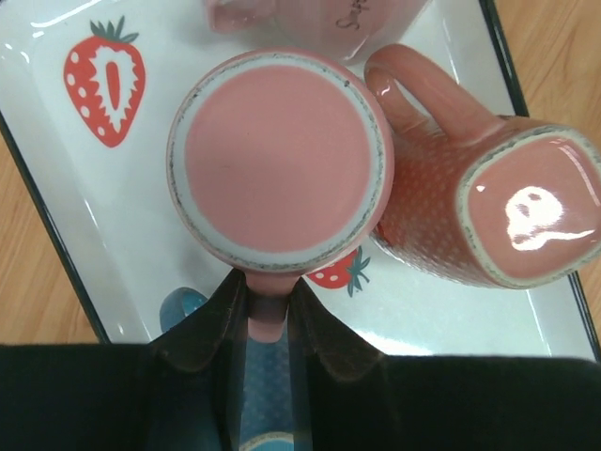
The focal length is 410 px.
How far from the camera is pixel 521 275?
139 mm

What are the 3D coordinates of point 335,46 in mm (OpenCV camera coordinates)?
(17, -86, 198)

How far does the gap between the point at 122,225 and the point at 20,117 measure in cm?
8.0

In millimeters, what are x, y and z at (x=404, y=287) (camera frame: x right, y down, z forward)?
(61, 37, 245)

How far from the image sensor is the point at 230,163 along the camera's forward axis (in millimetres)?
105

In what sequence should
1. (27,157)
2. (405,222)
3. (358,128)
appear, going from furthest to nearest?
1. (27,157)
2. (405,222)
3. (358,128)

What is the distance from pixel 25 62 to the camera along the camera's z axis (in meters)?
0.21

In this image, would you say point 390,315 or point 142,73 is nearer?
point 142,73

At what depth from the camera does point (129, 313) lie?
0.23 meters

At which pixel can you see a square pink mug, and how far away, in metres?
[504, 201], 0.137 metres

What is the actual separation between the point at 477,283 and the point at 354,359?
9.5 cm

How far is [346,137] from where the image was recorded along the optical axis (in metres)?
0.10

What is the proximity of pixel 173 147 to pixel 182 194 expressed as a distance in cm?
1.3

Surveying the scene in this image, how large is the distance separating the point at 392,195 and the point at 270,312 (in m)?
0.08

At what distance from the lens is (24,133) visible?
21.2cm

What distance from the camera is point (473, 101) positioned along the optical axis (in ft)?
0.49

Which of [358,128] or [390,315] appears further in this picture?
[390,315]

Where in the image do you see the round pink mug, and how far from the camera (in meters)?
(284, 160), 0.105 meters

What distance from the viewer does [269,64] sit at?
10.4 centimetres
